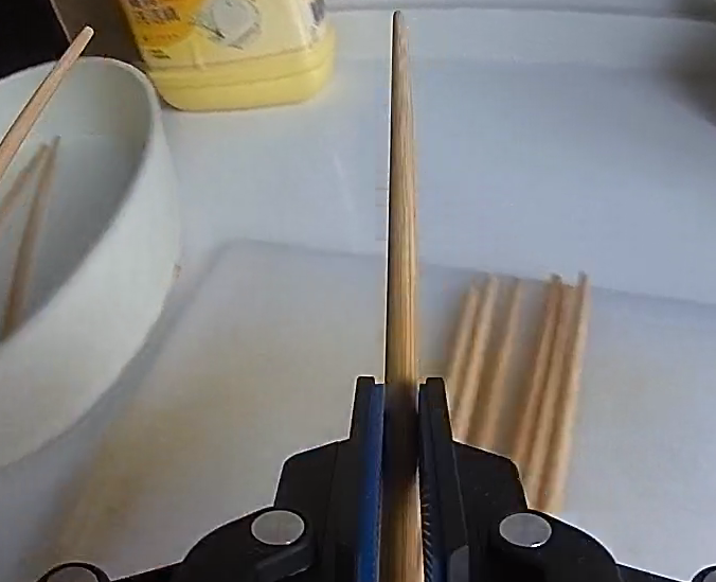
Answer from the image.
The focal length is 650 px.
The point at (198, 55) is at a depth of 0.405 meters.
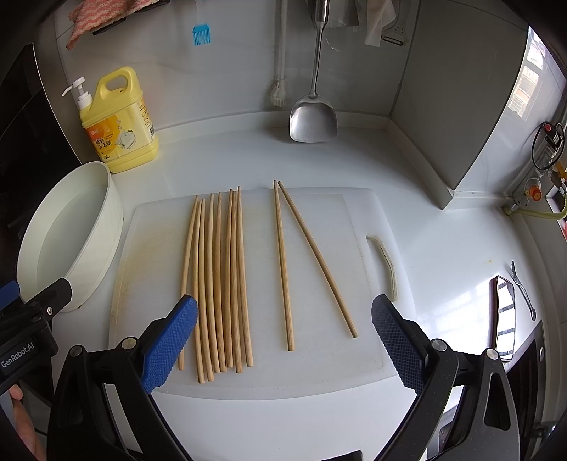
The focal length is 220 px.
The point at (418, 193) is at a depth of 0.347 meters.
